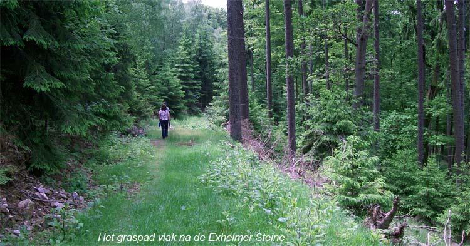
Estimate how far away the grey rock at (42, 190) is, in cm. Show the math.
Edge pixels: (36, 187), (49, 192)
Physical size ≈ 25.6 cm
Size in the image = sqrt((49 - 36)^2 + (192 - 187)^2) = 14 px
Focal length ≈ 320 px
Depth = focal length * physical size / size in the image = 320 * 25.6 / 14 = 585.1 cm
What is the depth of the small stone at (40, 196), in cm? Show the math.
Edge pixels: (32, 194), (48, 198)
Physical size ≈ 27.5 cm
Size in the image = sqrt((48 - 32)^2 + (198 - 194)^2) = 16 px
Depth = focal length * physical size / size in the image = 320 * 27.5 / 16 = 550.0 cm
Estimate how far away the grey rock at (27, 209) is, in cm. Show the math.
Edge pixels: (28, 198), (28, 218)
Physical size ≈ 29.7 cm
Size in the image = 218 - 198 = 20 px
Depth = focal length * physical size / size in the image = 320 * 29.7 / 20 = 475.2 cm
